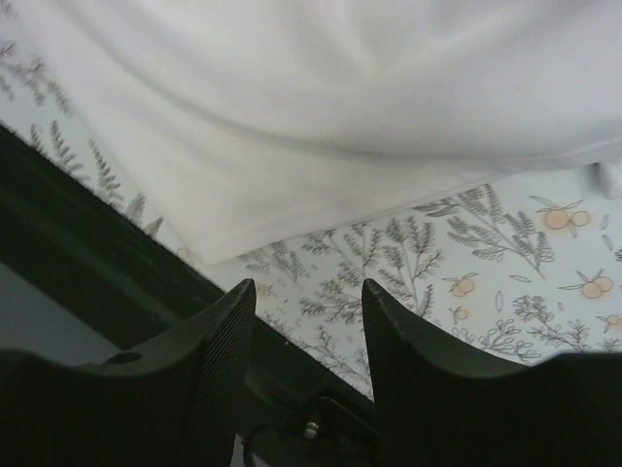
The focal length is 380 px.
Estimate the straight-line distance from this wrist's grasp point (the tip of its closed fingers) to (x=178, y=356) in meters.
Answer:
0.079

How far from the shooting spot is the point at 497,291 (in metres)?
0.222

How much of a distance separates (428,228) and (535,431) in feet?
0.611

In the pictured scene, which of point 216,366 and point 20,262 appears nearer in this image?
point 216,366

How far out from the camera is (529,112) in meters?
0.183

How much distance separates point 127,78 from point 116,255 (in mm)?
129

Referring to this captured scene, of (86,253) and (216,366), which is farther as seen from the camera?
(86,253)

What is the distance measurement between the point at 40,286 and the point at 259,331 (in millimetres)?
201

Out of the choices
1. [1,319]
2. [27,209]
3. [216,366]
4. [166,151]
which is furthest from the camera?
[1,319]

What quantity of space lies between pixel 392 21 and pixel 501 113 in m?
0.070

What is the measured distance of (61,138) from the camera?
259 mm

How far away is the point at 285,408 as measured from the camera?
12.02 inches

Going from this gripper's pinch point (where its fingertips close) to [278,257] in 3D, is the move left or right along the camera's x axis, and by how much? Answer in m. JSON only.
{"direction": "left", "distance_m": 0.020}

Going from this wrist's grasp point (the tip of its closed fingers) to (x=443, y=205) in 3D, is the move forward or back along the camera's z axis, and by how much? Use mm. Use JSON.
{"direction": "forward", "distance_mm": 62}

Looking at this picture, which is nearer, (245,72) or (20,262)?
(245,72)

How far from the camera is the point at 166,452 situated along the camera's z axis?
6.6 cm

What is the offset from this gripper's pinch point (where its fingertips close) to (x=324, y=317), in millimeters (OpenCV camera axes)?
(10, 35, 112)

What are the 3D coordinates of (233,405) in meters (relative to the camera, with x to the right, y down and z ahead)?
(-0.022, 0.047, 0.108)

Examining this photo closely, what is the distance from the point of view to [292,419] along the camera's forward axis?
307 mm

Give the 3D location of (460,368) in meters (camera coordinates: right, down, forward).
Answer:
(0.026, 0.023, 0.066)

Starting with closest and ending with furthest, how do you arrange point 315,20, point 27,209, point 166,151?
point 315,20
point 166,151
point 27,209

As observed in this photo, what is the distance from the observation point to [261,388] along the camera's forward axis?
303mm

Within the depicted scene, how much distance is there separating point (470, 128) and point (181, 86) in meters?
0.164

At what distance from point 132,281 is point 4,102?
0.150m

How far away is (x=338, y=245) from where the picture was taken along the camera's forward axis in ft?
0.778

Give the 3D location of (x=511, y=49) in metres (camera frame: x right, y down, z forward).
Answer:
(0.093, -0.087, 0.174)

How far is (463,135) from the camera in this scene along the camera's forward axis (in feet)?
0.637
